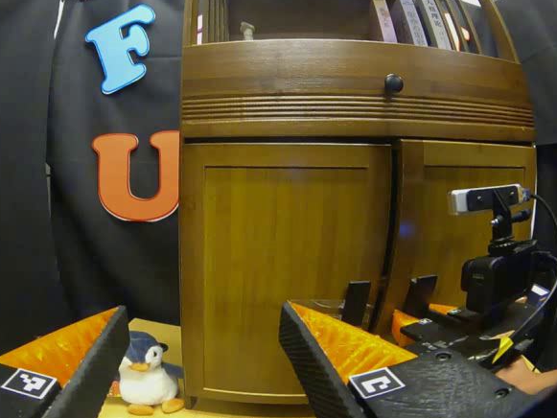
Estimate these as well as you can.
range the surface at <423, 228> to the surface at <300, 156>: 20.7 centimetres
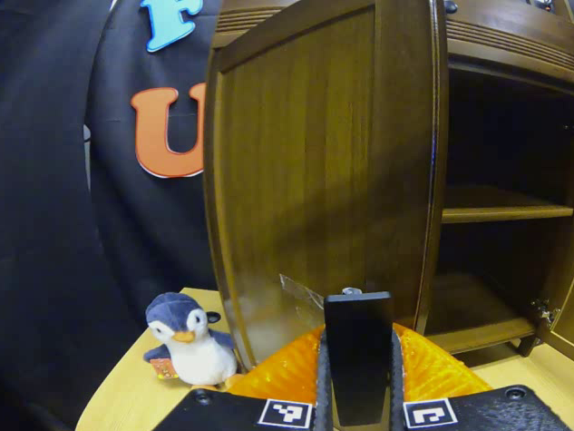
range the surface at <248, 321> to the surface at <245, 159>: 24.5 centimetres
